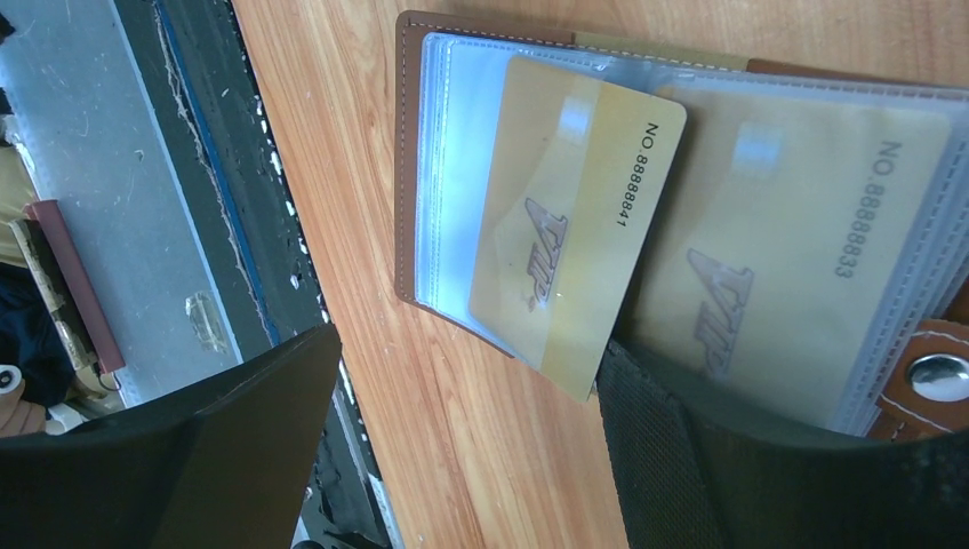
Q: left or right for the gold credit card seen at column 586, row 140
Answer in JSON.
A: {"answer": "right"}
Q: how far away is the gold credit card seen at column 586, row 140 from the camera in this shot
[m] Answer in JSON.
A: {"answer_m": 0.120}
